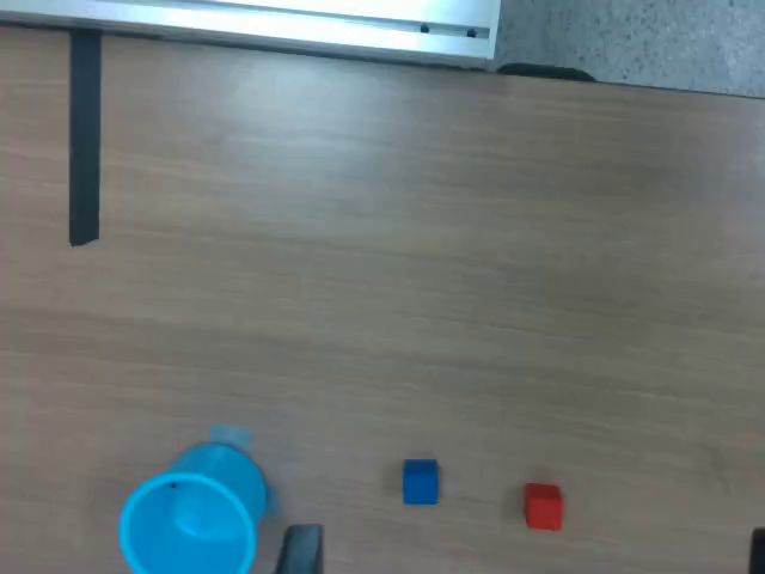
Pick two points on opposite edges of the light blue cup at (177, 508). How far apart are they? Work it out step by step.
Real size ~ 10.2 cm
Edges: (124, 508), (264, 508)
Size in the image = 264 - 124 = 140 px
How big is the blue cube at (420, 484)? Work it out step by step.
Real size ~ 3.4 cm
Edges: (420, 459), (420, 505)
Size in the image = 505 - 459 = 46 px
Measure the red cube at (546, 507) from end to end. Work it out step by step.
Real size ~ 2.8 cm
Edges: (525, 507), (563, 507)
Size in the image = 563 - 525 = 38 px
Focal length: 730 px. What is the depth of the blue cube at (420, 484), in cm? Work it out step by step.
Distance from the camera = focal length * real size / size in the image = 730 * 3.4 / 46 = 54.0 cm
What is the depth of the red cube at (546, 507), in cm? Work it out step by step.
Distance from the camera = focal length * real size / size in the image = 730 * 2.8 / 38 = 53.8 cm
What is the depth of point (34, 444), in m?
0.60
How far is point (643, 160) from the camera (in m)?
0.52
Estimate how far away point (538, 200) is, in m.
0.54
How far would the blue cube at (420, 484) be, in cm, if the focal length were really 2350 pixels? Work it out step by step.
Distance from the camera = focal length * real size / size in the image = 2350 * 3.4 / 46 = 173.7 cm
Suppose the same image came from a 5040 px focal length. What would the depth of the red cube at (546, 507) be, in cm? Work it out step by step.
Distance from the camera = focal length * real size / size in the image = 5040 * 2.8 / 38 = 371.4 cm
